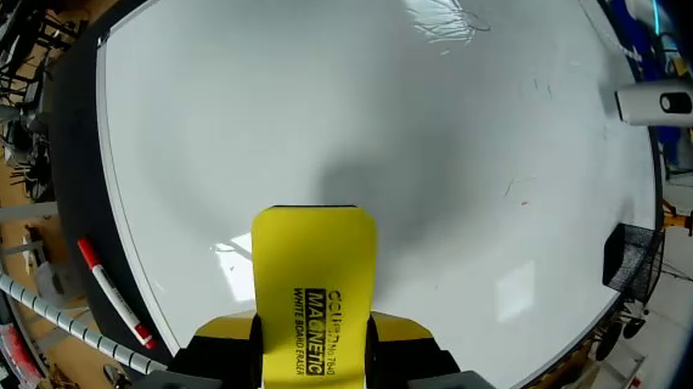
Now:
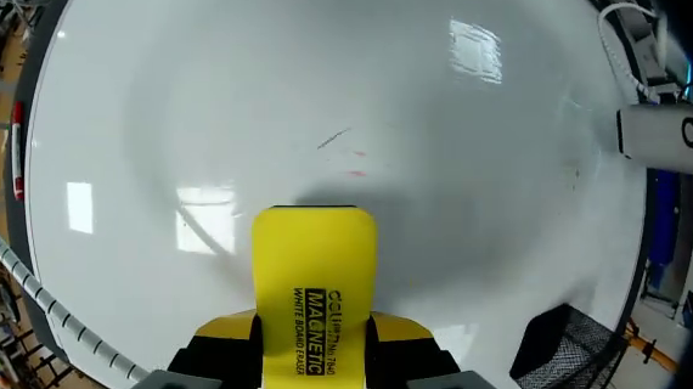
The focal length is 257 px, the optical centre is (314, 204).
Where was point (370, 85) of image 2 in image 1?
[515, 143]
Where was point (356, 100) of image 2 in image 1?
[512, 157]
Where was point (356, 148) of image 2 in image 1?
[520, 189]
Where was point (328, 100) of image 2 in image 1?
[501, 163]
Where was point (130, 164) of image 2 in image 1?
hidden
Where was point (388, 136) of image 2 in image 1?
[530, 174]
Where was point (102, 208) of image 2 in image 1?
hidden
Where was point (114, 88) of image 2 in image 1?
[303, 199]
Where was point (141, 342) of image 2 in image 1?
out of view
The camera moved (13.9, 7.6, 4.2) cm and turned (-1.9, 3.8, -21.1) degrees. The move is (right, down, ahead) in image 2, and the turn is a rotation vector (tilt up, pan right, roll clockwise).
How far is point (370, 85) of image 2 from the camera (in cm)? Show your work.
Match in image 1: (515, 143)
Lens distortion: too large to triangulate
Depth ≈ 13.7 cm
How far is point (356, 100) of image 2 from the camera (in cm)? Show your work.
Match in image 1: (512, 157)
Lens distortion: too large to triangulate
Depth ≈ 13.8 cm
